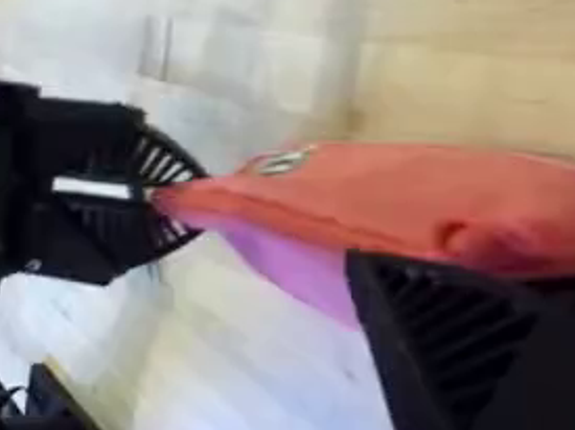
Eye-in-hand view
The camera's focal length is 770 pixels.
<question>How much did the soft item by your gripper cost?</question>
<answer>I can't tell its price.</answer>
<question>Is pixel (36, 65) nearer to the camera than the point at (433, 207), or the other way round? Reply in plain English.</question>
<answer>Comparing the point at (433, 207) and pixel (36, 65), the smaller distance from the camera belongs to the point at (433, 207).</answer>
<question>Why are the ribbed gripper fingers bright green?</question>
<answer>They aren't green; the ribbed fingers are black.</answer>
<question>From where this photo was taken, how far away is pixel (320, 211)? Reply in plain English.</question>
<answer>The image puts pixel (320, 211) at a depth of 279 millimeters.</answer>
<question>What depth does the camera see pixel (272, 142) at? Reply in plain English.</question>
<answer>From the viewpoint of this photo, pixel (272, 142) is 448 millimeters away.</answer>
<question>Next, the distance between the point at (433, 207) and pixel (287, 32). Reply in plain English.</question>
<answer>Taking depth into account, the point at (433, 207) and pixel (287, 32) are 212 millimeters apart.</answer>
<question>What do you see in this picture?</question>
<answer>Black ribbed grippers are at a soft orange-red and pinkish-purple item above a pale wooden surface.</answer>
